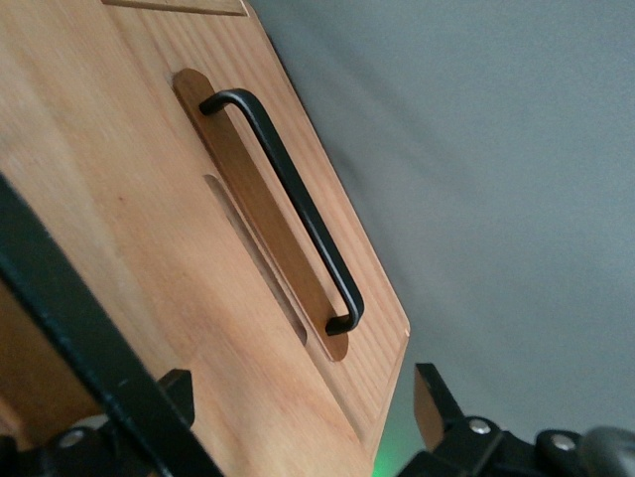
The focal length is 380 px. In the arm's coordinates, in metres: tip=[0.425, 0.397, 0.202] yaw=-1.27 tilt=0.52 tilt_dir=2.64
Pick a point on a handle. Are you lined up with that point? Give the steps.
Handle: at (241, 98)
Going straight down, the gripper lands at: (407, 187)
Error right in the image ≈ -0.068 m
Error up in the image ≈ 0.091 m
Image right, in the arm's axes = (cos(yaw), sin(yaw)) = (cos(-1.27), sin(-1.27)) = (0.296, -0.955)
Image up, in the arm's axes = (-sin(yaw), cos(yaw)) = (0.955, 0.296)
Move = error right · image right + error up · image up = -0.068 · (0.296, -0.955) + 0.091 · (0.955, 0.296) = (0.067, 0.092) m
Goal = tip + move = (0.425, 0.397) + (0.067, 0.092) = (0.492, 0.489) m
Distance to move = √(0.067² + 0.092²) = 0.114 m
Lined up (within 0.02 m)? 0.114 ≥ 0.02, so no
